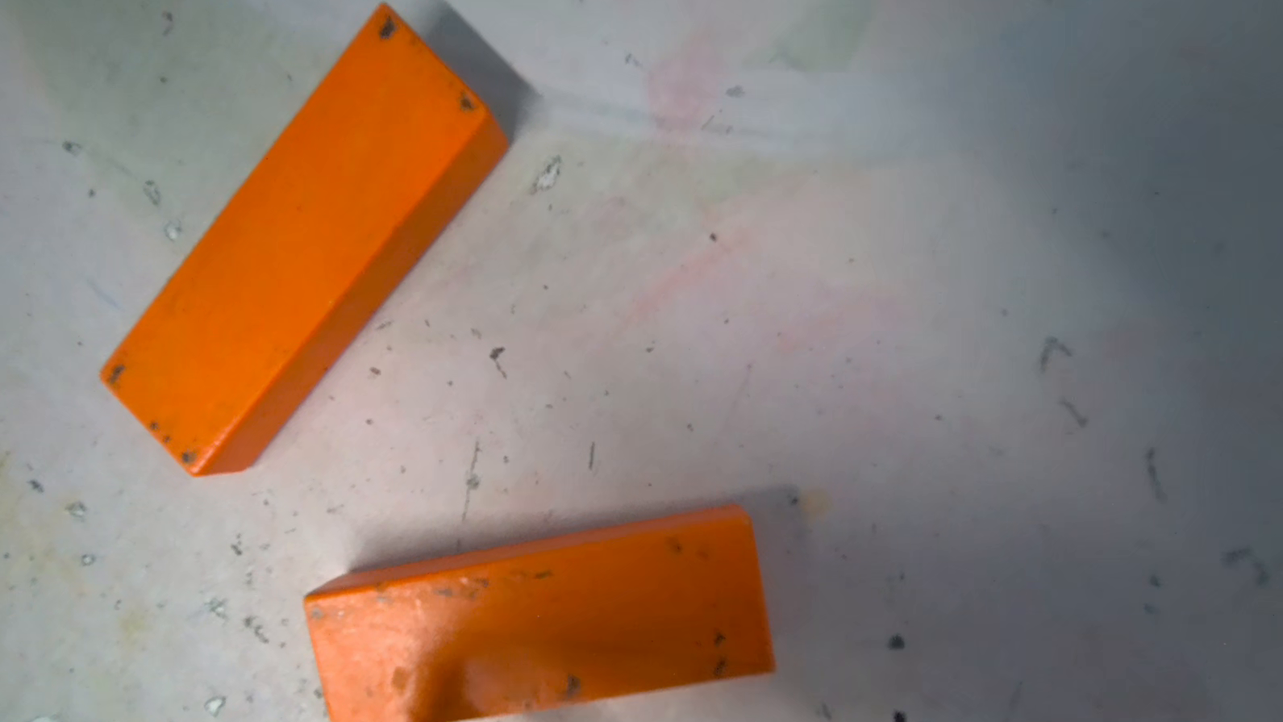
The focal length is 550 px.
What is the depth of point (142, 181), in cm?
12.7
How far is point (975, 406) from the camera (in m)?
0.11
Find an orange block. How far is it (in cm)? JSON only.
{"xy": [373, 167], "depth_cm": 10.4}
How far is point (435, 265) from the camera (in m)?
0.12
